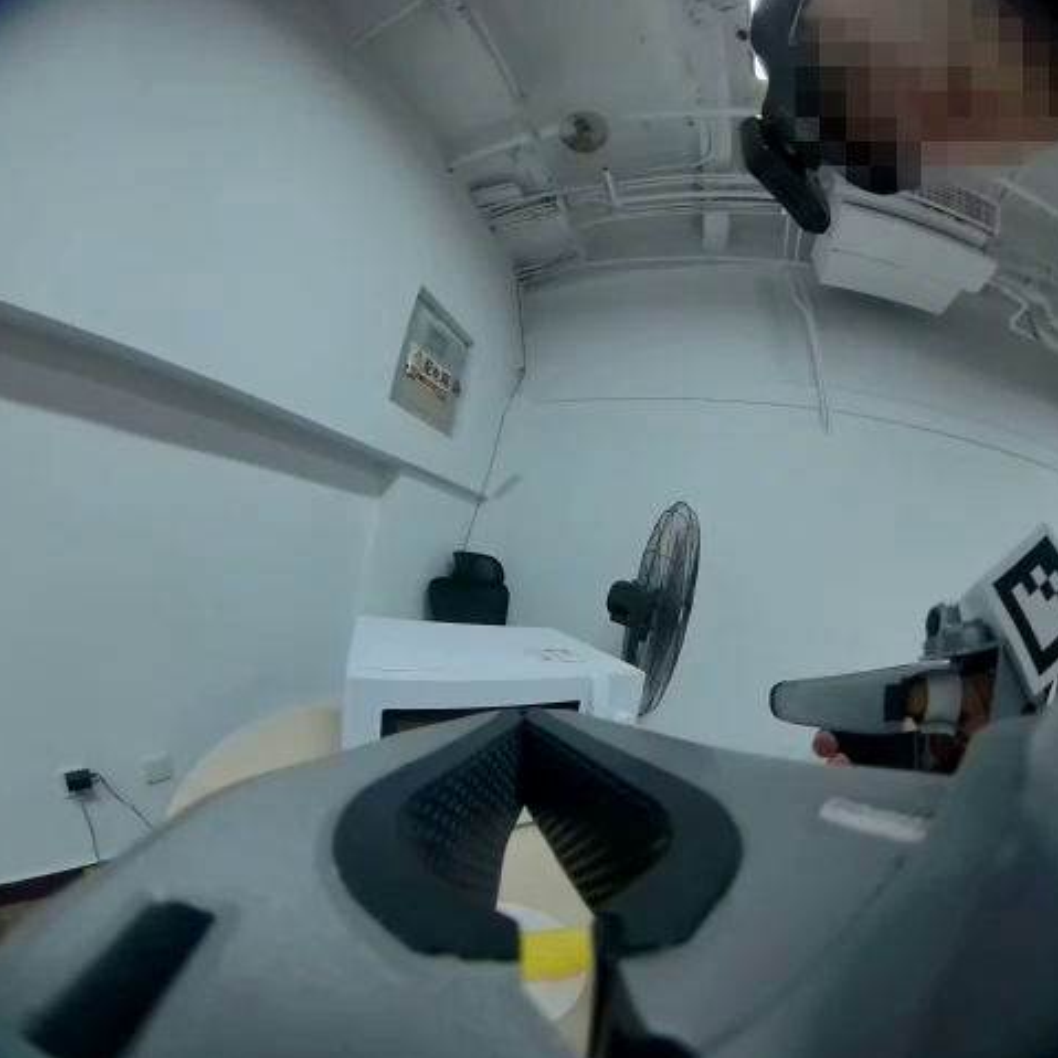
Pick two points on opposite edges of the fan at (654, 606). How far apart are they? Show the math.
Actual span ≈ 30.8 cm
Edges: (607, 595), (687, 614)
Span in the image = √((687 − 607)² + (614 − 595)²) = 82 px
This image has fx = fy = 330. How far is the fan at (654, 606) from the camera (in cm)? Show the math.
Depth = focal length × actual span / span in the image = 330 × 30.8 / 82 = 124.0 cm
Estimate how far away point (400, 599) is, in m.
1.45
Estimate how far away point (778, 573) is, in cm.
135.2
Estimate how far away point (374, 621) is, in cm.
57.5
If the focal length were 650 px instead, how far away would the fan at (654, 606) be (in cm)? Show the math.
Depth = focal length × actual span / span in the image = 650 × 30.8 / 82 = 244.1 cm
